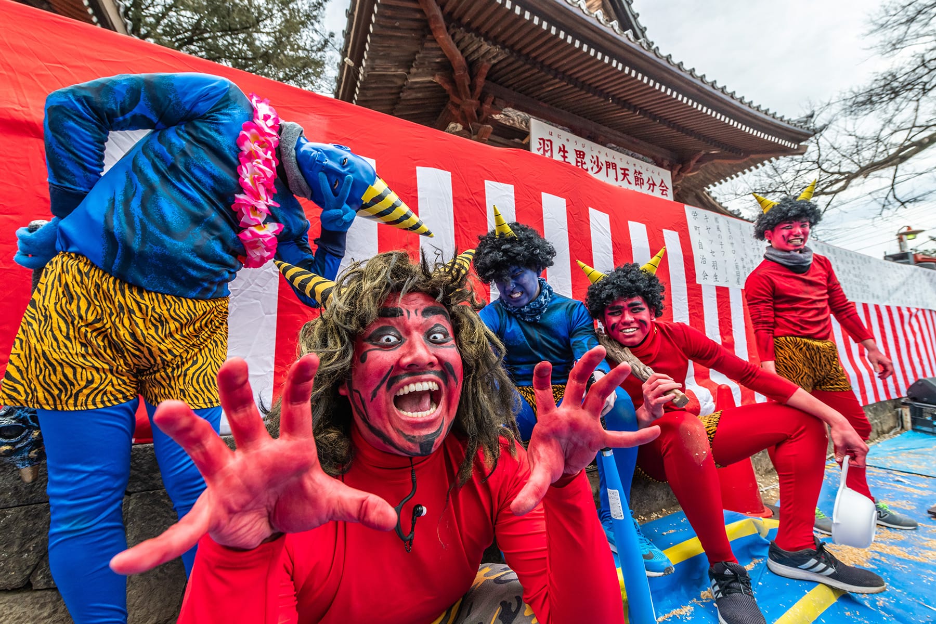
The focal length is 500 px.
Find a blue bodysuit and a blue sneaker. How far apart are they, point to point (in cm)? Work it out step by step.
Blue bodysuit: at (163, 183), depth: about 95.2 cm
Blue sneaker: at (646, 551), depth: about 141.4 cm
Difference in the image plane: about 141.8 cm
Depth difference = 141.4 - 95.2 = 46.2 cm
Straight-line distance = sqrt(difference in the image plane^2 + depth difference^2) = sqrt(141.8^2 + 46.2^2) = 149.1 cm
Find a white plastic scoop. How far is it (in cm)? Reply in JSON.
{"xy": [853, 516], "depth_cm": 121.3}
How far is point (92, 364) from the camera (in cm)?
89.4
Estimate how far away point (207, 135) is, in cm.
98.9
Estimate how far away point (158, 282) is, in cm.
93.6
